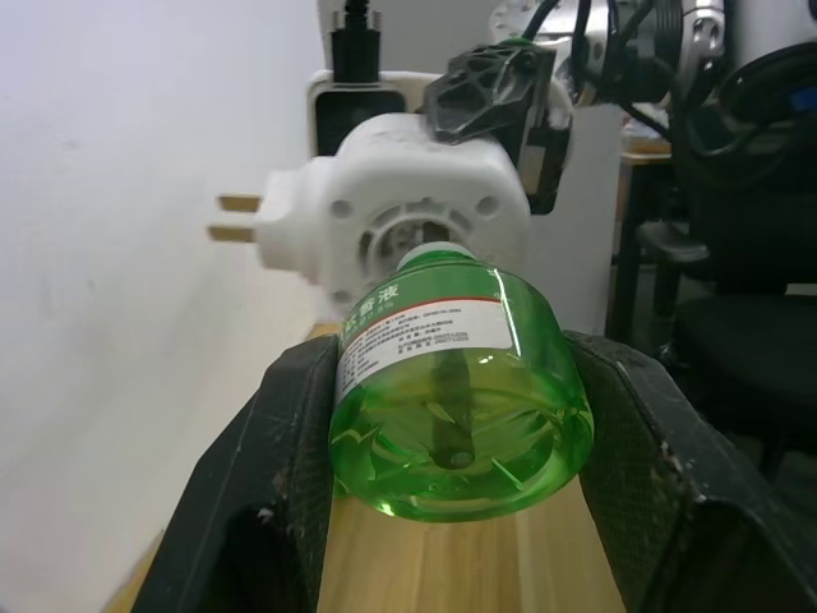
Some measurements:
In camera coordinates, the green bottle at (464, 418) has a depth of 75 mm.
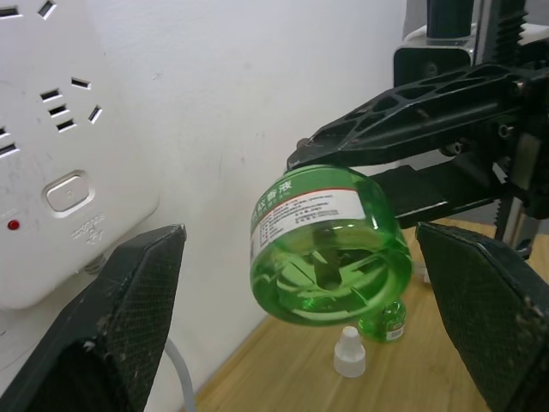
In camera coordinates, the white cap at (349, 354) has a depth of 277 mm.
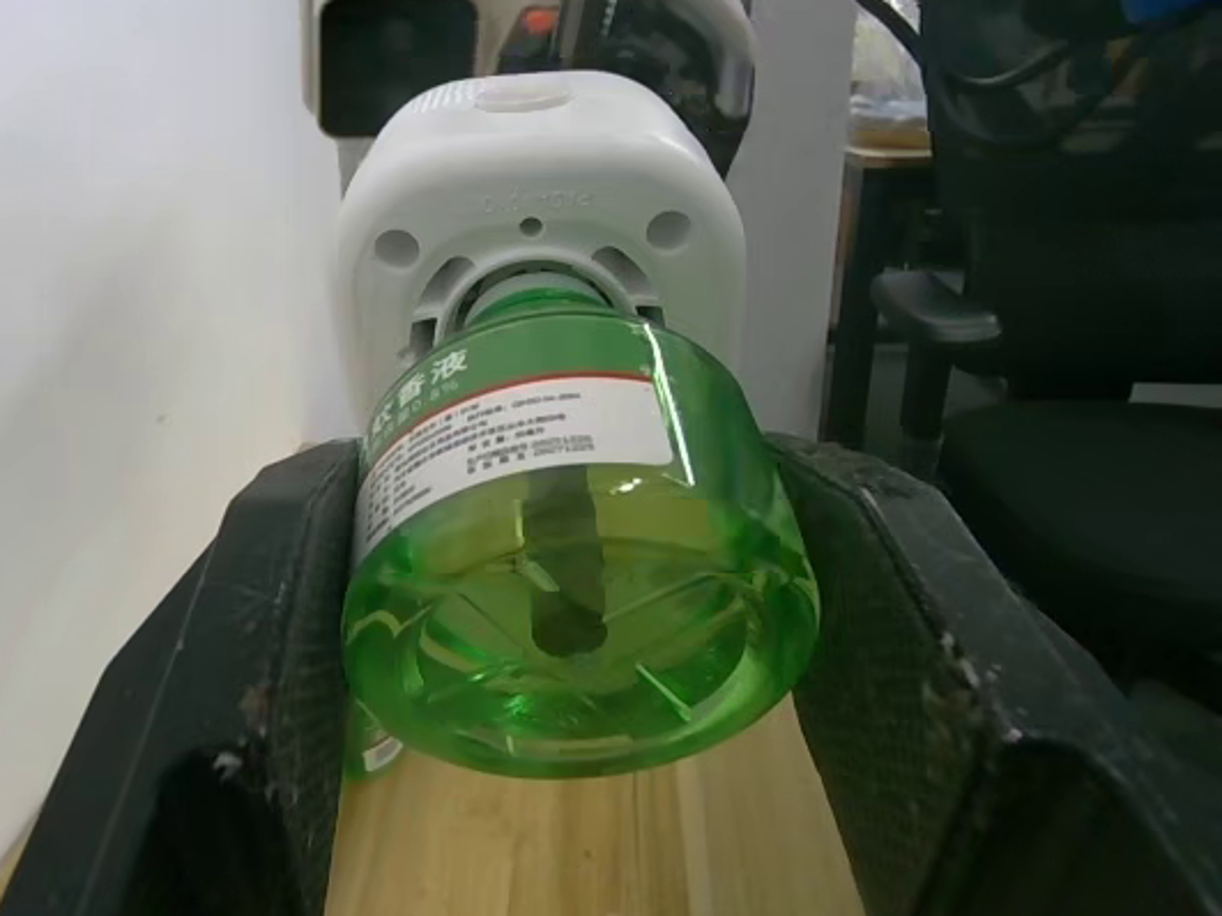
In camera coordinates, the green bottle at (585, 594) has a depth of 73 mm.
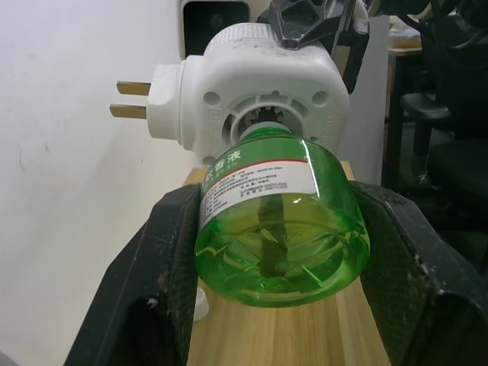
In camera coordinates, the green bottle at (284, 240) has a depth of 74 mm.
